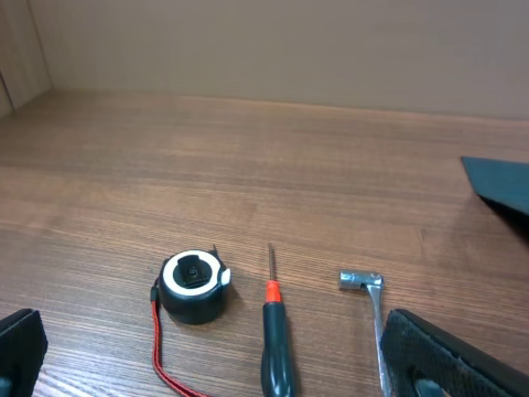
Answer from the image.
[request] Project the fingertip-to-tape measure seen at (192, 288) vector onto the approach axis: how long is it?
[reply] roughly 13.7 centimeters
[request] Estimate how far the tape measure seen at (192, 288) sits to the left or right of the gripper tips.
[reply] left 1.8 centimeters
